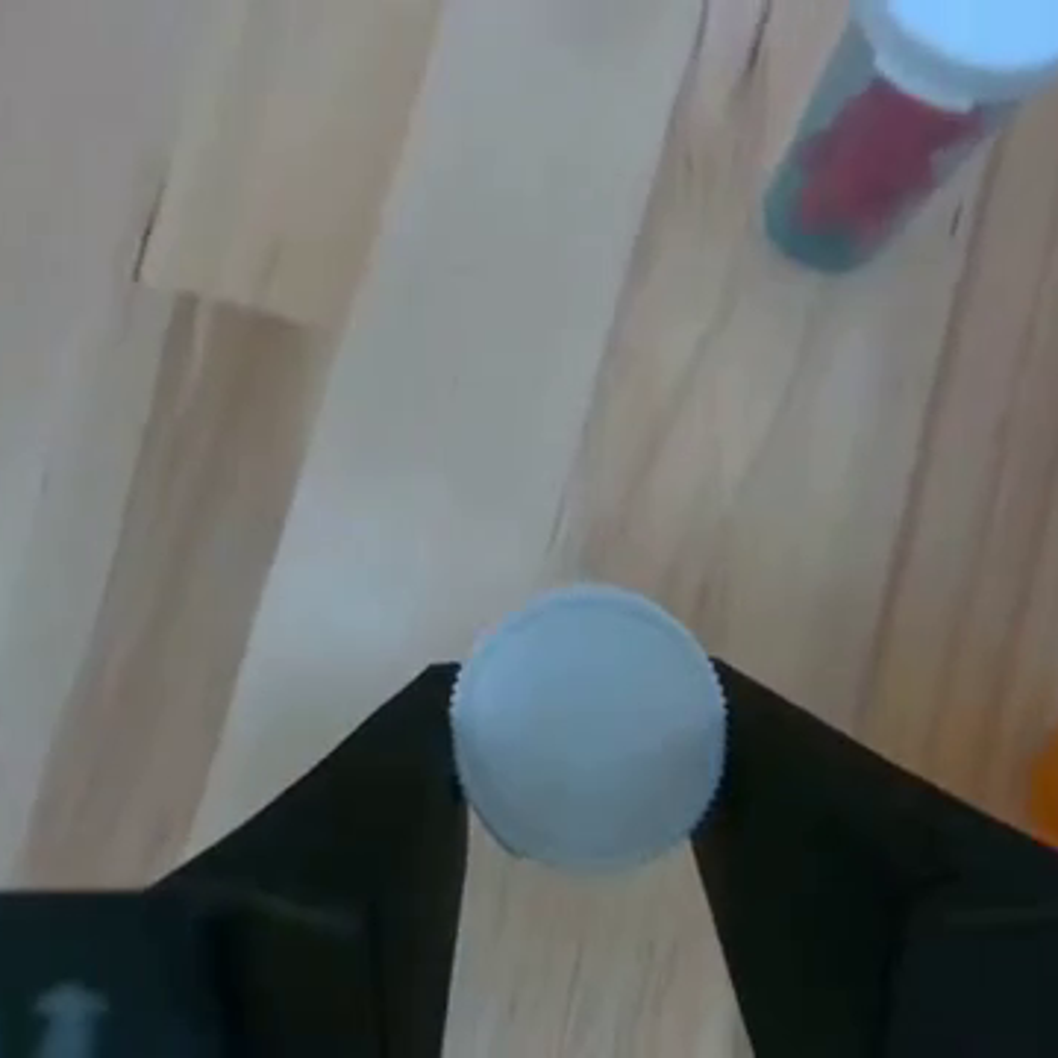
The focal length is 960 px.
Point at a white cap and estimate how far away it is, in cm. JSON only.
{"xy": [595, 730], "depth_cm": 9.0}
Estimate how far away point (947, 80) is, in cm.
10.1
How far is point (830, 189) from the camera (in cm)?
13.7
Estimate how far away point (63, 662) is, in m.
0.16
